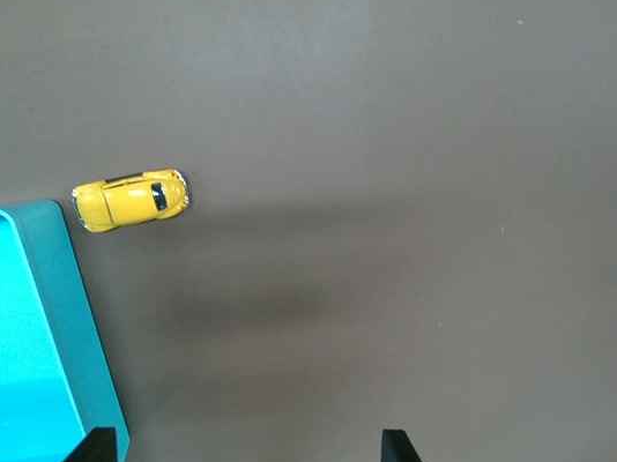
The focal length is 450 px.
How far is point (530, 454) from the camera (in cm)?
56.7
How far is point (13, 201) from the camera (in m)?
0.442
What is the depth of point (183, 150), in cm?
43.3
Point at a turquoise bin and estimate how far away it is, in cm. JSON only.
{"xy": [10, 386], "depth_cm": 50.6}
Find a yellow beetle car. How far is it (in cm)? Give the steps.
Pixel: (112, 203)
Opposite edges: (77, 211), (187, 188)
Apparent size = √((187 - 77)² + (211 - 188)²) = 112 px
True size ≈ 10.7 cm
Depth = focal length × true size / apparent size = 450 × 10.7 / 112 = 43.0 cm
